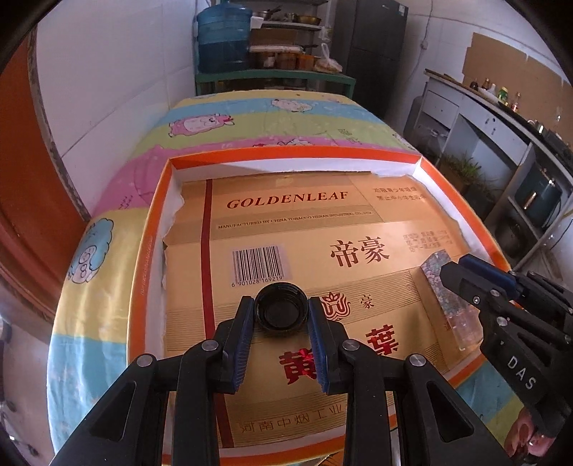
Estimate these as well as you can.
What depth does the camera see the spot at pixel x=174, y=364 at (centimeters)?
Answer:
Its depth is about 6.3 centimetres.
depth check: the spot at pixel x=428, y=175 beyond the spot at pixel x=432, y=115? True or false?
Answer:
false
Estimate the depth separation of the spot at pixel x=220, y=399 relative to the spot at pixel x=330, y=369. (Unit: centimeters)
Answer:
Something like 3.1 centimetres.
